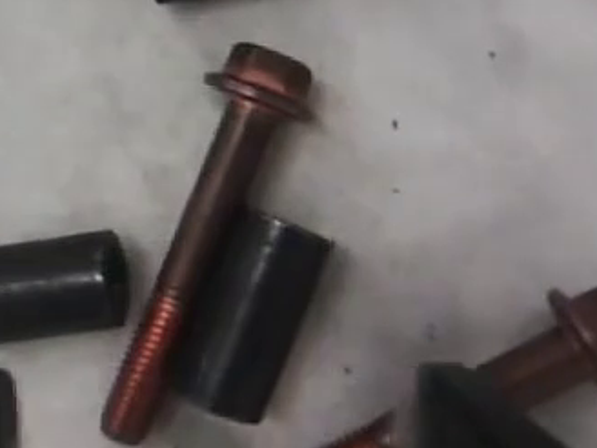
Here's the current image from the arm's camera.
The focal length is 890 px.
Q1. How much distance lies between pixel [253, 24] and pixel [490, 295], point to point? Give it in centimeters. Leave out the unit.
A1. 6.6

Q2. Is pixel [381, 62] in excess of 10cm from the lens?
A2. yep

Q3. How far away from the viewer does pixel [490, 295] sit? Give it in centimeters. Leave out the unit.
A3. 16.5

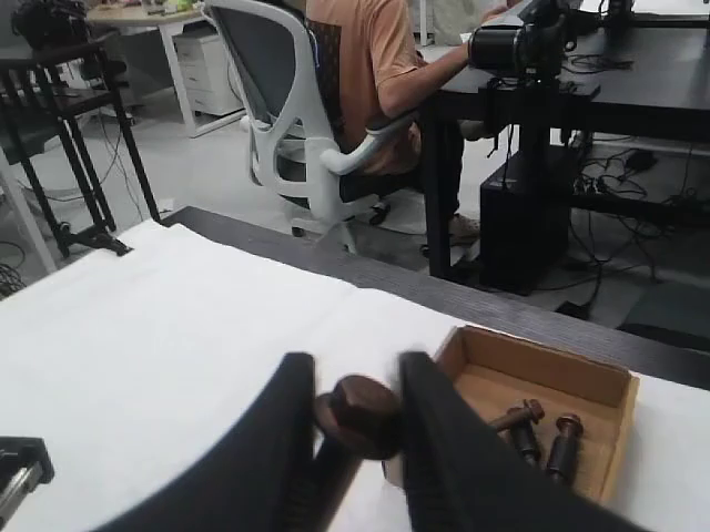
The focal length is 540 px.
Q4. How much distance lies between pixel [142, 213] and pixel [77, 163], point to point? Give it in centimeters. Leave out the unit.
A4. 47.2

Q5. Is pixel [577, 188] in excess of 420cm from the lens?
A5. nope

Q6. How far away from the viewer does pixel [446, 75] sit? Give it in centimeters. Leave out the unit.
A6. 131.7

